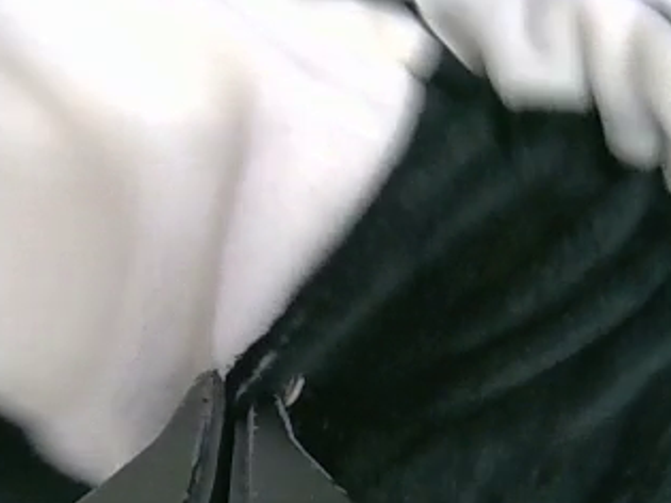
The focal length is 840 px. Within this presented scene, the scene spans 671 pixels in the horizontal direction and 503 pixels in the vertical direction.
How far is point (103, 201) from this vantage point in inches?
9.02

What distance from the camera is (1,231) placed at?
23.5cm

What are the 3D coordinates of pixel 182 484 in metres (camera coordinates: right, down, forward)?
(-0.017, 0.026, 0.090)

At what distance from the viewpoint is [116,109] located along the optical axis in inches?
8.86

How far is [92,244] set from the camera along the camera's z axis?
23.1 centimetres

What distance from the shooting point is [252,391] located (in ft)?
0.429

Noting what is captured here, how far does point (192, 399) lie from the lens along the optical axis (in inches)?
4.89

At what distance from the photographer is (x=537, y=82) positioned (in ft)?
1.000

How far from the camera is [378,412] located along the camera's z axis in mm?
258

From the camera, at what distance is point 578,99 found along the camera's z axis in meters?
0.307
